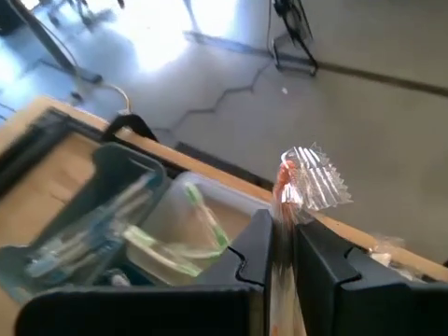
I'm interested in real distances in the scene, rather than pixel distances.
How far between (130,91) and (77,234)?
6.212 feet

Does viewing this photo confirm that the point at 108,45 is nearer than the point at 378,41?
No

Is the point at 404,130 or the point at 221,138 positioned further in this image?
the point at 221,138

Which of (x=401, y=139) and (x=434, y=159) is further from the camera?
(x=401, y=139)

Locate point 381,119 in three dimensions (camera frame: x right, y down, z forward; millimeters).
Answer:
(804, -246, 1468)

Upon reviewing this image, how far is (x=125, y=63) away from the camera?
93.14 inches

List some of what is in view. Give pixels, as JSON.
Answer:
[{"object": "orange handle", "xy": [284, 191]}]

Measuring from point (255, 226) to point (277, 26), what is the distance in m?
2.35

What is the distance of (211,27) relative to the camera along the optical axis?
2.37 m

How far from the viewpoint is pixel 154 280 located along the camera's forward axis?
0.32m

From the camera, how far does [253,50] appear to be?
207.8 centimetres

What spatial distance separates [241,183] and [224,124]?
1.33m

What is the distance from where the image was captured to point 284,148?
152.5 centimetres

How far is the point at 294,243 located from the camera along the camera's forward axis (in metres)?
0.09

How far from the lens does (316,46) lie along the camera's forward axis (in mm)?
1924

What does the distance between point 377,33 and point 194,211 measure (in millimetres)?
2030

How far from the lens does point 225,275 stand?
0.06 meters

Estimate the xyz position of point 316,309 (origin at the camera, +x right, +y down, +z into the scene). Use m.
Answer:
(0.022, 0.034, 0.071)
